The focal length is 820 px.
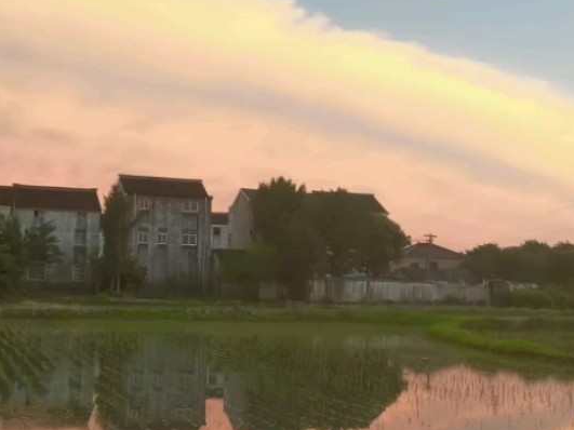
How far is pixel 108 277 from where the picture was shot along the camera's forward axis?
1543 inches

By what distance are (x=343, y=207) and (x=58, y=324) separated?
18745mm

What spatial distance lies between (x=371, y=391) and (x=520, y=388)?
265 cm

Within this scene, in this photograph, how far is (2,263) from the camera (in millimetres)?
33436

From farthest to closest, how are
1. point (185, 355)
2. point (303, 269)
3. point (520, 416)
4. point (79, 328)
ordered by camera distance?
point (303, 269) > point (79, 328) > point (185, 355) > point (520, 416)

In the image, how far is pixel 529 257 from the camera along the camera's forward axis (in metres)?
48.6

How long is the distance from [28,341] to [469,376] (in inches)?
398

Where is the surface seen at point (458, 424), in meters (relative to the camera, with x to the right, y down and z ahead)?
(2.07, 2.52, 9.69)

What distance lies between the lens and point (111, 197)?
4166 centimetres

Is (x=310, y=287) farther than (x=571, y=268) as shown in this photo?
No

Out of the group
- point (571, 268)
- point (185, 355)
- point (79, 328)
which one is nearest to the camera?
point (185, 355)

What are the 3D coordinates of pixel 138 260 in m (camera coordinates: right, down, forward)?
(-7.30, 2.28, 40.49)

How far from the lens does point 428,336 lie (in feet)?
81.1

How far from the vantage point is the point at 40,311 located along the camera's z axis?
90.4 feet

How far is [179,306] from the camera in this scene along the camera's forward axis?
3253cm

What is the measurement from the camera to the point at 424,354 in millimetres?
18839

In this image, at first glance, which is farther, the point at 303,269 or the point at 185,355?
the point at 303,269

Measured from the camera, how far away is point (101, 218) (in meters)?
41.9

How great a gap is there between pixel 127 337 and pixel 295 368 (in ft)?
23.8

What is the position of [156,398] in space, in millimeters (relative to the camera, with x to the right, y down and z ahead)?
(-1806, 2534, 11257)

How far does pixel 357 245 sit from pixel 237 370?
87.9 feet

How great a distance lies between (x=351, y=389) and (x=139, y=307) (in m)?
19.8

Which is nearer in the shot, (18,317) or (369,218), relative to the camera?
(18,317)
